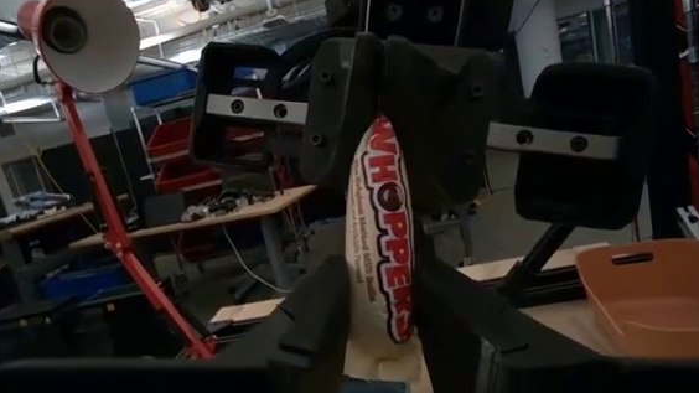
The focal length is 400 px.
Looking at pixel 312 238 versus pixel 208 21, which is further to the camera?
pixel 208 21

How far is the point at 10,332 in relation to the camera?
228.9cm

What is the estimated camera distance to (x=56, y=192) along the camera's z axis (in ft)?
12.054

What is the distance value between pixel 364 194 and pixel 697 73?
4.925 ft

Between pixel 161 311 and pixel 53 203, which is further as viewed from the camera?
pixel 53 203

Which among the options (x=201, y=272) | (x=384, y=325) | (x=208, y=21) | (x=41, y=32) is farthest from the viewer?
(x=208, y=21)

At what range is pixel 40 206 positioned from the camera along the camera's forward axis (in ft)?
10.754

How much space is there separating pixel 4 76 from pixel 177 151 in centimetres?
215.2

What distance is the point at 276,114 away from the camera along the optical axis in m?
0.177

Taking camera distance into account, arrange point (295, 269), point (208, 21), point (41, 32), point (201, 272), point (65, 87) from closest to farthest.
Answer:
point (41, 32) < point (65, 87) < point (295, 269) < point (201, 272) < point (208, 21)

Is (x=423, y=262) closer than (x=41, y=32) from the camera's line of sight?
Yes

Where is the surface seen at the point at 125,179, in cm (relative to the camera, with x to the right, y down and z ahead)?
(-202.1, -15.6, 354.6)

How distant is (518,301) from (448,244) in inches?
98.77

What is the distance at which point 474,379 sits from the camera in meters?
0.067

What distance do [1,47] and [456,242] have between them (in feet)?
15.458

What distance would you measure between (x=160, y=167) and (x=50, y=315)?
60.84 inches

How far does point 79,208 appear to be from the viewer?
10.629 feet

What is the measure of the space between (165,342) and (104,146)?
84.42 inches

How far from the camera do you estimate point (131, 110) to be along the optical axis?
11.499 feet

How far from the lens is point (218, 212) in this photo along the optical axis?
104.16 inches

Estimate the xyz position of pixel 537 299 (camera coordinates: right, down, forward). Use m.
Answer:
(0.265, 0.145, 0.569)

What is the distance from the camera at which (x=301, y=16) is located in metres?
4.106

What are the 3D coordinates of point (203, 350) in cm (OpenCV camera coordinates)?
(-17.7, 18.7, 47.7)
